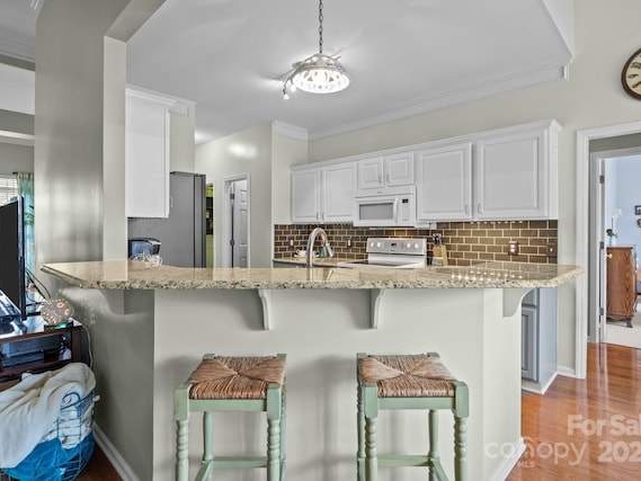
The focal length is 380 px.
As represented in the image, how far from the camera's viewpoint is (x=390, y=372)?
138 cm

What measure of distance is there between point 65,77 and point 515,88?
3.52 metres

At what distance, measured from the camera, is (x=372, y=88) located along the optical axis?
12.2 feet

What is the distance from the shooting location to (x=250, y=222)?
522 centimetres

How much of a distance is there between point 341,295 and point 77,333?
1.69 m

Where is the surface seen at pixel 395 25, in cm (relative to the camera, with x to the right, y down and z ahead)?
(51, -146, 259)

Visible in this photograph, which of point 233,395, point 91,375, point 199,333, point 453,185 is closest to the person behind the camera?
point 233,395

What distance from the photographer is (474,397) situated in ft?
5.46

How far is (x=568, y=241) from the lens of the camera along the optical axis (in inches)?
124

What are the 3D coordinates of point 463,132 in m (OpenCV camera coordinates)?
(1.40, -1.05, 3.73)

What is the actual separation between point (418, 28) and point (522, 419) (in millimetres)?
2715

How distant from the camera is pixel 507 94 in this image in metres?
3.44

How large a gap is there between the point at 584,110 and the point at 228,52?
2890 mm

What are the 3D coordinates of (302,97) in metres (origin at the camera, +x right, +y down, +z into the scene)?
(-0.19, -1.51, 4.04)

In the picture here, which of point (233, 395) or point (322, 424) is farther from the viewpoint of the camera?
point (322, 424)

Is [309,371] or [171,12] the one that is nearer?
[309,371]

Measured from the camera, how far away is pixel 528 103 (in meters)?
3.35

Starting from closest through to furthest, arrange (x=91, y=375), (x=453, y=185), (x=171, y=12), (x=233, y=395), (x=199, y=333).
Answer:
(x=233, y=395) < (x=199, y=333) < (x=91, y=375) < (x=171, y=12) < (x=453, y=185)

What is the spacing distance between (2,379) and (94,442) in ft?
2.13

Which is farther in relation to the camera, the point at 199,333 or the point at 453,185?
the point at 453,185

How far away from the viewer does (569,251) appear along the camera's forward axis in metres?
3.14

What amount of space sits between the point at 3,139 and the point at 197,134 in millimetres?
3514

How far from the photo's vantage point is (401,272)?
157 cm
